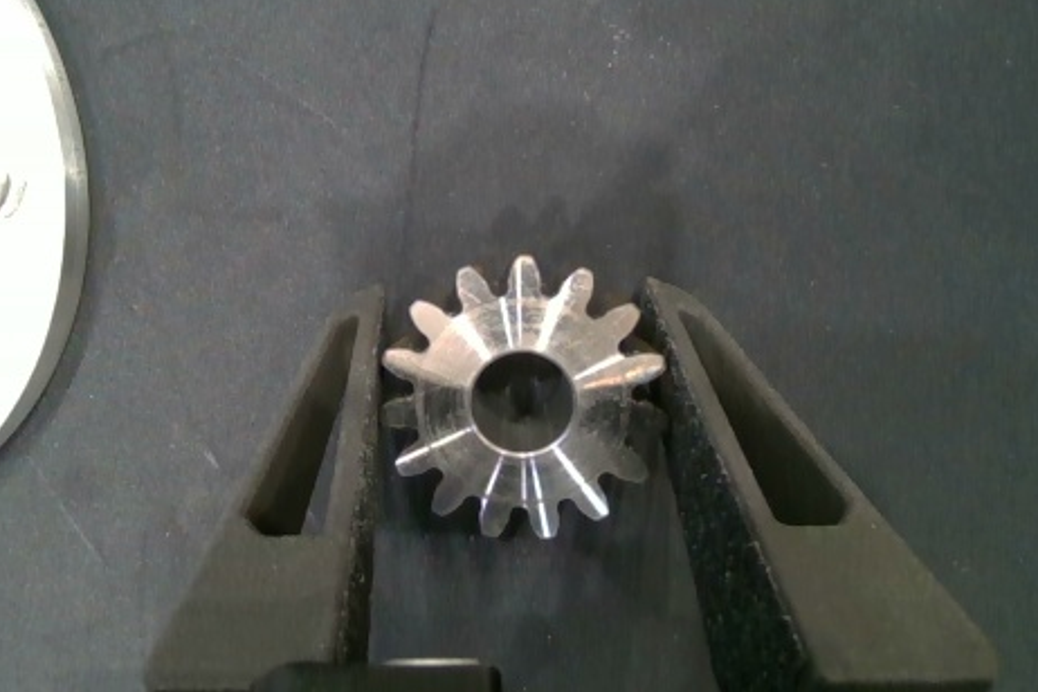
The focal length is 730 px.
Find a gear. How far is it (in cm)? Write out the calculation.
Position in the image: (517, 407)
Endpoints: (497, 534), (536, 268)
Apparent span = √((536 − 497)² + (534 − 268)²) = 269 px
Real span ≈ 4.2 cm
Depth = focal length × real span / apparent span = 730 × 4.2 / 269 = 11.4 cm
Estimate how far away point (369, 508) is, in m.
0.088
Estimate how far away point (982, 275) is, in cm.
12.1
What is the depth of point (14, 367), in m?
0.132
